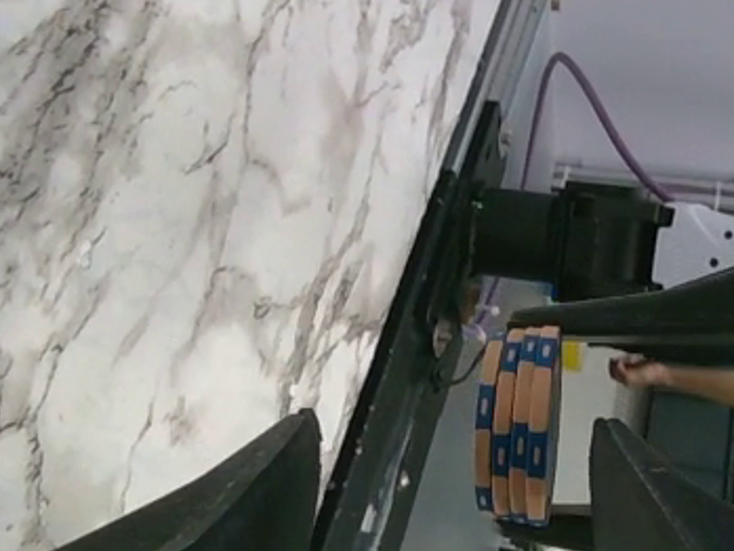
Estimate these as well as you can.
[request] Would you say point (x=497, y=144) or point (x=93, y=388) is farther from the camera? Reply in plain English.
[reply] Point (x=497, y=144) is further away.
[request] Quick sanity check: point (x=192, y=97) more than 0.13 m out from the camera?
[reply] yes
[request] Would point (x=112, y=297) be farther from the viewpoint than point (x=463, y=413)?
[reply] no
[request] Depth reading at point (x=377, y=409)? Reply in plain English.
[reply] Depth: 0.474 m.
